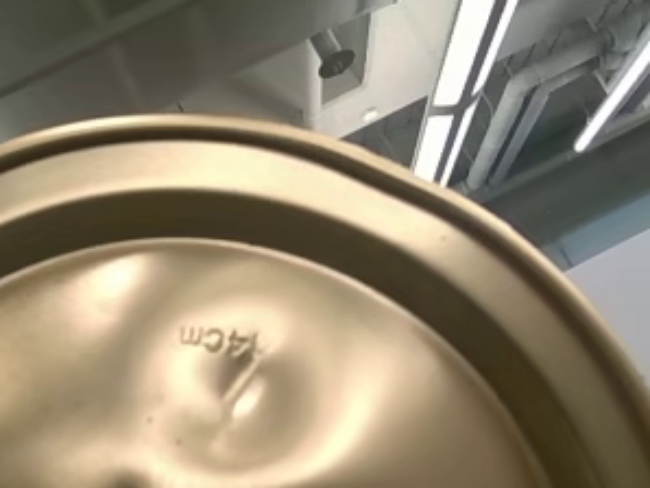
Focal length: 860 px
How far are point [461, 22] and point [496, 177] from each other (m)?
2.34 meters.

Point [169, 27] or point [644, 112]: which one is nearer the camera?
Point [169, 27].

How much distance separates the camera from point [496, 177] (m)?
4.38 meters.

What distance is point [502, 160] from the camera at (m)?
4.14 meters.

